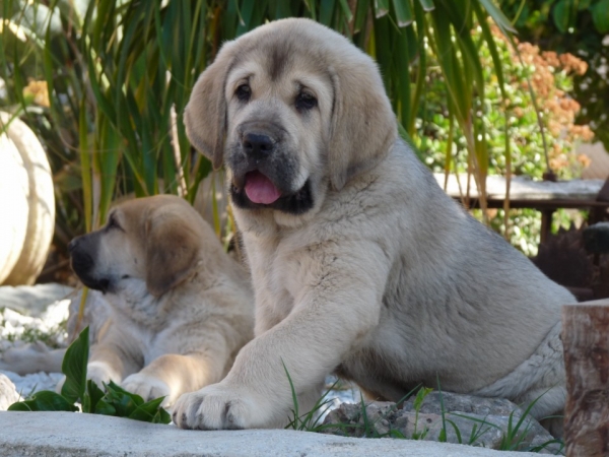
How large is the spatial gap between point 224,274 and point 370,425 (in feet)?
6.51

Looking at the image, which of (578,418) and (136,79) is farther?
(136,79)

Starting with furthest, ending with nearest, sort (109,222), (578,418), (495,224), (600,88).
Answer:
(600,88)
(495,224)
(109,222)
(578,418)

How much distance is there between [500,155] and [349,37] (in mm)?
4580

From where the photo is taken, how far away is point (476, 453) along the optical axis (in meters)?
2.12

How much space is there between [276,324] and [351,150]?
2.01 ft

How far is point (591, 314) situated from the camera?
207 centimetres

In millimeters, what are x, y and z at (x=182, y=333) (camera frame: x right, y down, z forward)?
(-578, 496, 4512)

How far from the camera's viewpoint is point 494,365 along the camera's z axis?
10.8ft

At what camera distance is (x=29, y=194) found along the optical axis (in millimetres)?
8539

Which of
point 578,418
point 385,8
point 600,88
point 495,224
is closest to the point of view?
point 578,418

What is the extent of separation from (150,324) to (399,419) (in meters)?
2.10

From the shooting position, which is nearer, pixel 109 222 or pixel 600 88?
pixel 109 222

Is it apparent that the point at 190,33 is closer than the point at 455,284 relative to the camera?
No

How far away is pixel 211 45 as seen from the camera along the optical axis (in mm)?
5363

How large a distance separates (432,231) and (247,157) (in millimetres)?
727

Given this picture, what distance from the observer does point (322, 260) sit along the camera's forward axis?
295 centimetres

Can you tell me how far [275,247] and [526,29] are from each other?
9.71m

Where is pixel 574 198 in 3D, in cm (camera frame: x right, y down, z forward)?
(175, -19, 619)

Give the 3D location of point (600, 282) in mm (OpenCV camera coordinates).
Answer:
(1434, 263, 4629)

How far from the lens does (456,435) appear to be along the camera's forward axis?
268 centimetres

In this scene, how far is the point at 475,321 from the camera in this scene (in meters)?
3.29

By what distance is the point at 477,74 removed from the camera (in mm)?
4746
